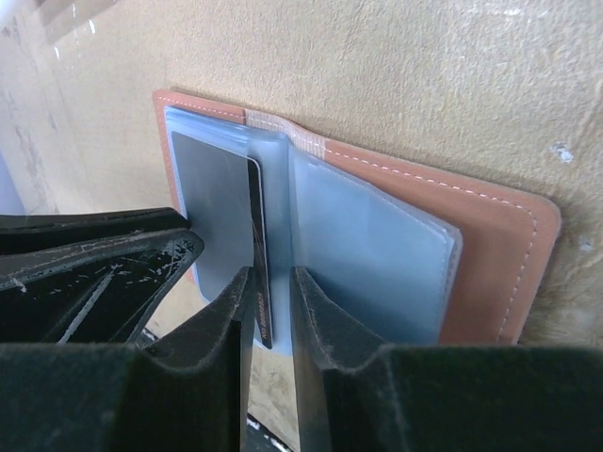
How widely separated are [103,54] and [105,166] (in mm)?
84

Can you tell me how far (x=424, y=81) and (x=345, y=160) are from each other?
30mm

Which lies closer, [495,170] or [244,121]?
[495,170]

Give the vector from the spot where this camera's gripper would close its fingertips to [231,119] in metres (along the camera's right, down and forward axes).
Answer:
(-0.015, -0.057, 0.000)

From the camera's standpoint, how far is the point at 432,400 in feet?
0.105

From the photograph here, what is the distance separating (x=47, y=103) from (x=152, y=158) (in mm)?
171

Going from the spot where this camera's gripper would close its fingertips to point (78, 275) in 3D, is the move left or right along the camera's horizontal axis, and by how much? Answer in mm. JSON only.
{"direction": "left", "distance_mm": 67}

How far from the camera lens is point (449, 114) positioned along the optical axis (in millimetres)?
96

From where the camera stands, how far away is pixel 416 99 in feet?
0.328

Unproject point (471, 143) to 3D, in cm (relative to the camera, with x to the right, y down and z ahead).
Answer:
(3.8, -1.9, 9.5)

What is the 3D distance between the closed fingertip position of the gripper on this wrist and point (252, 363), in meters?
0.093

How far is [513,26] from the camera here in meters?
0.081

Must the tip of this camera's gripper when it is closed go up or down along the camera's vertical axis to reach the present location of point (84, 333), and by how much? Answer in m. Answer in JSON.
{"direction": "down", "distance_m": 0.023}

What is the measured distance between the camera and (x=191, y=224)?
179 millimetres

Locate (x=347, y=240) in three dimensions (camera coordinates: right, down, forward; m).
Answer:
(0.013, 0.004, 0.122)

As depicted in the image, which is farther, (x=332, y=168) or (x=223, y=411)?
(x=332, y=168)

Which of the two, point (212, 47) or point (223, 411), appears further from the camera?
point (212, 47)

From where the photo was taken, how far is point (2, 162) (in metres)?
0.614

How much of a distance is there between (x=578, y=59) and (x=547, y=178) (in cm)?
2.3

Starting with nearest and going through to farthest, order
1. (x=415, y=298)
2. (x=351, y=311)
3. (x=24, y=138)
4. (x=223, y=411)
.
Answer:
(x=223, y=411) < (x=415, y=298) < (x=351, y=311) < (x=24, y=138)

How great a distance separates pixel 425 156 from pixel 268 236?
0.063 m

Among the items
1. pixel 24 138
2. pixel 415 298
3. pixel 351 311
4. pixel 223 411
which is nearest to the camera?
pixel 223 411

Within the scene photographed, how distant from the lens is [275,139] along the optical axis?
12.9cm

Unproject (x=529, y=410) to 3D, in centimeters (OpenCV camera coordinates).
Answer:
(1.7, 1.4, 3.2)

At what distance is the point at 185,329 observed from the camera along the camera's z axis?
0.284 feet

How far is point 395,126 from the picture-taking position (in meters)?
0.107

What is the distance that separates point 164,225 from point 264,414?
0.136 meters
